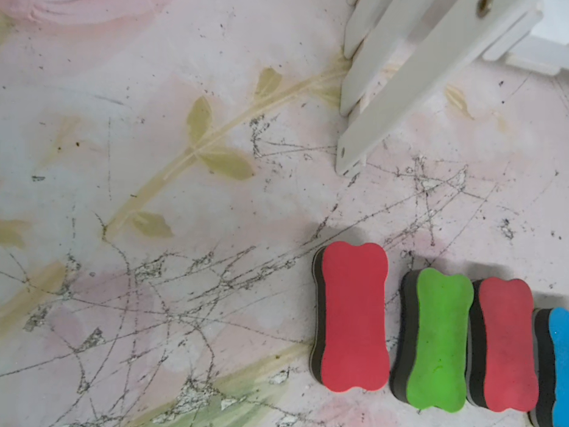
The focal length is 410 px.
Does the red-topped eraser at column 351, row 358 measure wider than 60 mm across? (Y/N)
N

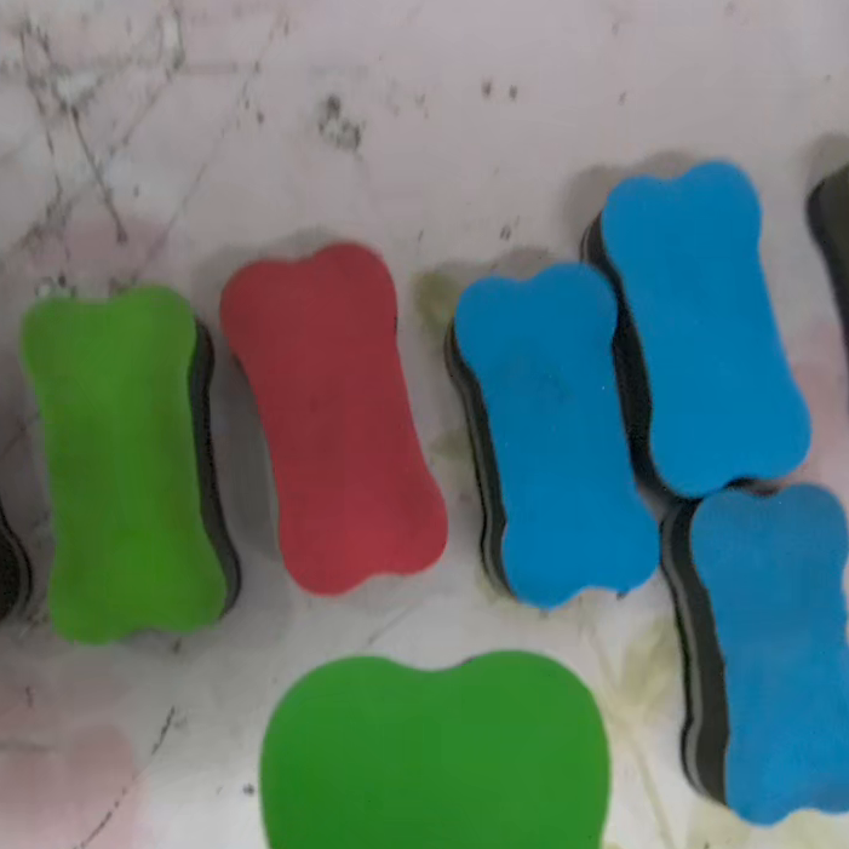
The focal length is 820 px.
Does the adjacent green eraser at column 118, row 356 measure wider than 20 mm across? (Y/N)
Y

